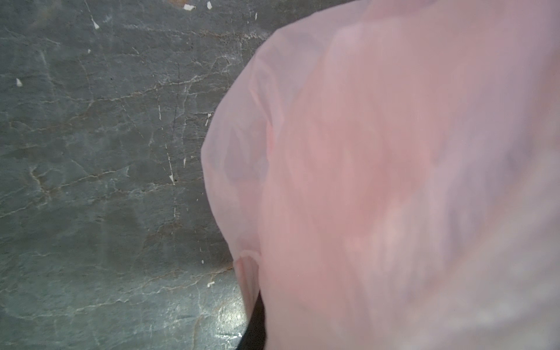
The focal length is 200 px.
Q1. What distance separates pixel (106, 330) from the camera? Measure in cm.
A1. 11.5

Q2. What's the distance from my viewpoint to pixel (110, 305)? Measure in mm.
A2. 117

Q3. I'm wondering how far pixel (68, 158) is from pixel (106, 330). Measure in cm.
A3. 9.8

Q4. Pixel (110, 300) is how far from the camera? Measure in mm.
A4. 117

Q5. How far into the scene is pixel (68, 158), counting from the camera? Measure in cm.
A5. 11.8

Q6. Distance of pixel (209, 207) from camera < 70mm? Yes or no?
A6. no

